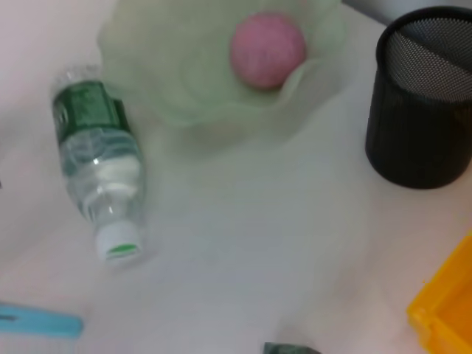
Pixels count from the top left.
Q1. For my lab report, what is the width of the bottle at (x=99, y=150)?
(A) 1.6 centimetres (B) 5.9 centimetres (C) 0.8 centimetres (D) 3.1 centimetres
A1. B

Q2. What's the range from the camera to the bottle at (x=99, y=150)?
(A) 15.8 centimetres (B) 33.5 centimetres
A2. B

